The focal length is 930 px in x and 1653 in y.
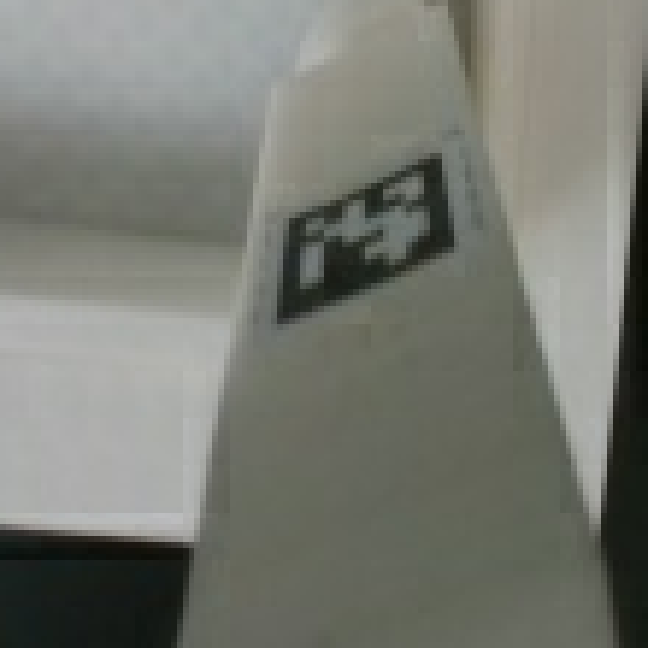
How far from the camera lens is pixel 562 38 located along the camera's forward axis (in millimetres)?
165

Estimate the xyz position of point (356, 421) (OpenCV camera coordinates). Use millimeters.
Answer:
(3, 5, 82)

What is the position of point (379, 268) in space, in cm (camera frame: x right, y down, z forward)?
(0.6, -0.3, 10.0)

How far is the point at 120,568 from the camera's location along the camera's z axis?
0.217 meters

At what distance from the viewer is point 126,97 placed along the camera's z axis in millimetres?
194

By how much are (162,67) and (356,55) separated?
5.5 centimetres

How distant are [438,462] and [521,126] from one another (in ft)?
0.333

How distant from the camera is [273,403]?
8.8 centimetres

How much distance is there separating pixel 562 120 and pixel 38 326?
10.1 centimetres

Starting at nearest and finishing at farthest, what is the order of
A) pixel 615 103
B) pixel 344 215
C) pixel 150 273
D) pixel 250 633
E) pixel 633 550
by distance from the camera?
pixel 250 633, pixel 344 215, pixel 615 103, pixel 150 273, pixel 633 550

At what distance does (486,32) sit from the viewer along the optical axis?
16.9cm

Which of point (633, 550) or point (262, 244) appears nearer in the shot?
point (262, 244)

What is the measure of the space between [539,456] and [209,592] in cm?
2.6

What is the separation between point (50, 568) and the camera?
0.713ft

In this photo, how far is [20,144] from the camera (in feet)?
0.645

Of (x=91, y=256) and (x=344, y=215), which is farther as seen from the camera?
(x=91, y=256)

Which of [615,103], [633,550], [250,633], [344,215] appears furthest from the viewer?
[633,550]

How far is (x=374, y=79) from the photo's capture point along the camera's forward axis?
14.4 cm

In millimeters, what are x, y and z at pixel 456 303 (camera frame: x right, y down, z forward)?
(13, -1, 91)

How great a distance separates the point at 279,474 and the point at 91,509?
0.114 meters

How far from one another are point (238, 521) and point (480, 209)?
40 mm

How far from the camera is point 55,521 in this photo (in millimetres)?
186

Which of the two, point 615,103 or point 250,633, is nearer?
point 250,633
